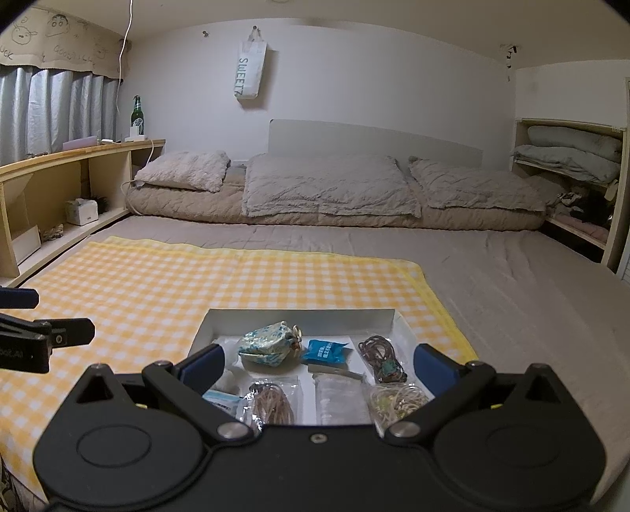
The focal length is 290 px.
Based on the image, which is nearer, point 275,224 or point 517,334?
point 517,334

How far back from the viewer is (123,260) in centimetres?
66.6

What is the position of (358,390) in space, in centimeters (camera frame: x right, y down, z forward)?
(4.6, 14.7, 34.9)

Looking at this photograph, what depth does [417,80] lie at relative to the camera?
3.934 ft

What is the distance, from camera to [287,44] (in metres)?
1.09

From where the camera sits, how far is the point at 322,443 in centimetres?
5.3

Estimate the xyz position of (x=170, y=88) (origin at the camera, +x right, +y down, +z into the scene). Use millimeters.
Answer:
(-772, -947, 1126)

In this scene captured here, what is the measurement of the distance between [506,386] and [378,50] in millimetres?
1562

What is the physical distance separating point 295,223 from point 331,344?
2.332 feet

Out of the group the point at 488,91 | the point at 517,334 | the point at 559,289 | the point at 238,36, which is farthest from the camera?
the point at 488,91

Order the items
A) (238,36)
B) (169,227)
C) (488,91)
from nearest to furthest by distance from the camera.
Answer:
(169,227), (238,36), (488,91)

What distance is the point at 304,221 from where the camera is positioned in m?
1.08

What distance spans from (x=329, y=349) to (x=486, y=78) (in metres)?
1.68

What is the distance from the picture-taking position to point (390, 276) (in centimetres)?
72.2

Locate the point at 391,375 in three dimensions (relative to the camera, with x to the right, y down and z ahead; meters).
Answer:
(0.095, 0.139, 0.378)

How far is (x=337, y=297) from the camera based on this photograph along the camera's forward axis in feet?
2.03

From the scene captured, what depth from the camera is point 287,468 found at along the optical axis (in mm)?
46

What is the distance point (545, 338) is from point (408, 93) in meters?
1.29

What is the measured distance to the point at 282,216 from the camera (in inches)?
41.80

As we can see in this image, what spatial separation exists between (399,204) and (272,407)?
973 mm

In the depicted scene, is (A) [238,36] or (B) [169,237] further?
(A) [238,36]

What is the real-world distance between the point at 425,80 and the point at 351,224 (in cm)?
91.1

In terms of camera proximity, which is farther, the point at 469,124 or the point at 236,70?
the point at 469,124
